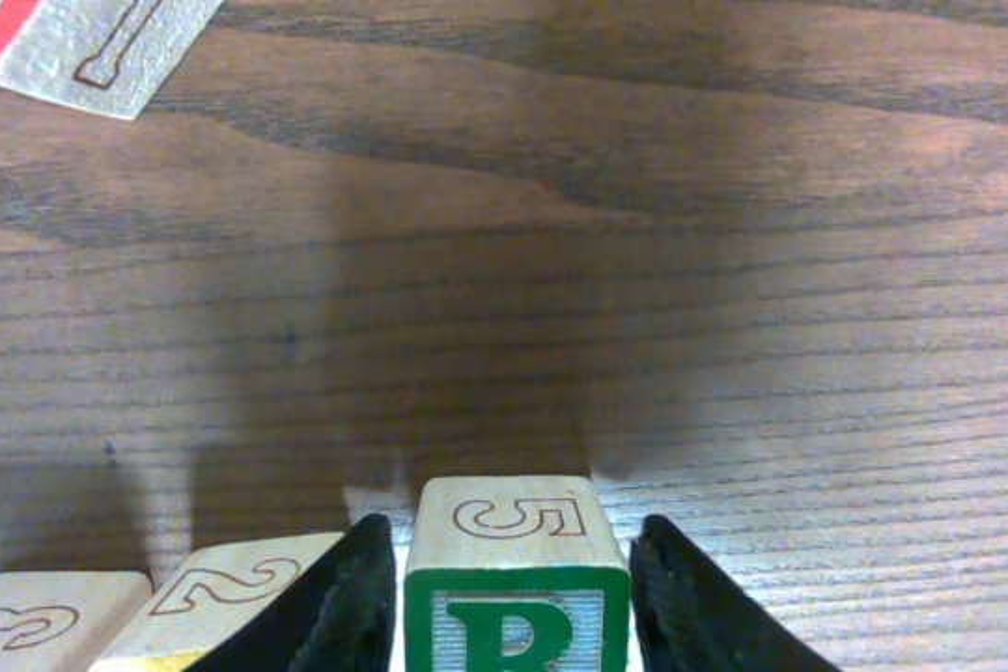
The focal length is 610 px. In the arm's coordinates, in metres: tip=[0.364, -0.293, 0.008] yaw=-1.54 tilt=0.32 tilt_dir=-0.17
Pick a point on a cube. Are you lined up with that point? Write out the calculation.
Cube: pixel (518, 570)
Where the gripper would land: (502, 551)
Gap right in the picture ≈ 0.001 m
Gap up in the picture ≈ 0.006 m (measured in the arm's xy plane; from this camera angle, the point appears below the landing spot)
Picture right, in the arm's axes = (cos(yaw), sin(yaw)) = (cos(-1.54), sin(-1.54)) = (0.031, -1.000)
Picture up, in the arm's axes = (-sin(yaw), cos(yaw)) = (1.000, 0.031)
Move = gap right · picture right + gap up · picture up = 0.001 · (0.031, -1.000) + 0.006 · (1.000, 0.031) = (0.006, -0.001) m
Goal = tip + move = (0.364, -0.293) + (0.006, -0.001) = (0.370, -0.294) m
Distance to move = √(0.006² + (-0.001)²) = 0.006 m
Lined up (within 0.02 m)? 0.006 < 0.02, so yes
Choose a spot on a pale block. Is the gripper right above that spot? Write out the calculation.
Pale block: pixel (32, 622)
Where the gripper would land: (502, 551)
Gap right in the picture ≈ -0.073 m
Gap up in the picture ≈ -0.011 m
Picture right, in the arm's axes = (cos(yaw), sin(yaw)) = (cos(-1.54), sin(-1.54)) = (0.031, -1.000)
Picture up, in the arm's axes = (-sin(yaw), cos(yaw)) = (1.000, 0.031)
Move = gap right · picture right + gap up · picture up = -0.073 · (0.031, -1.000) + (-0.011) · (1.000, 0.031) = (-0.013, 0.073) m
Goal = tip + move = (0.364, -0.293) + (-0.013, 0.073) = (0.351, -0.220) m
Distance to move = √((-0.013)² + 0.073²) = 0.074 m
Lined up (within 0.02 m)? 0.074 ≥ 0.02, so no
